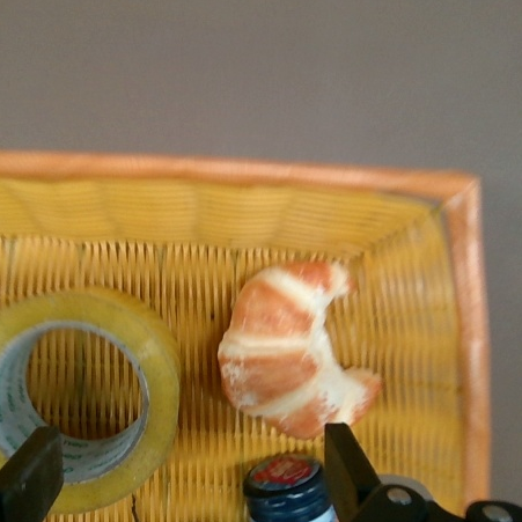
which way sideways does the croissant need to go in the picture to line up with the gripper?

left

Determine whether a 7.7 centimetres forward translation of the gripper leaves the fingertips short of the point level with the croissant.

nope

